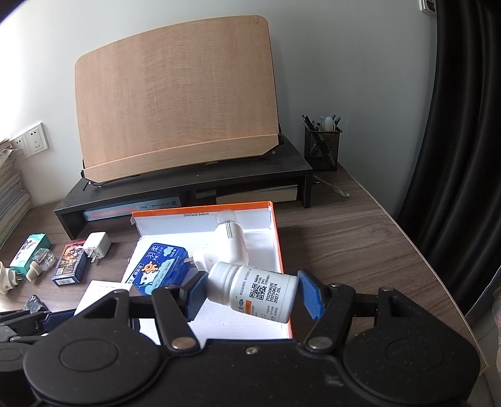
Question: Is the white pill bottle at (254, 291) skinnier than 0.059 metres? Write 1 for yes and 0 for no.
Answer: 1

Question: Quick one: is the white pill bottle farther from the lens than the wooden board at (183, 94), or closer?
Answer: closer

Question: The orange-rimmed white cardboard tray at (188, 228) is the target. Does the white pill bottle need to go farther from the camera or closer to it to reach it? Answer with one word.
Answer: farther

Question: To bring the orange-rimmed white cardboard tray at (188, 228) over to the white pill bottle, does the robot need to move it down or up in the image?
Answer: down

Question: To land on the white pill bottle, should the wooden board at (183, 94) move up or down on screen?
Answer: down

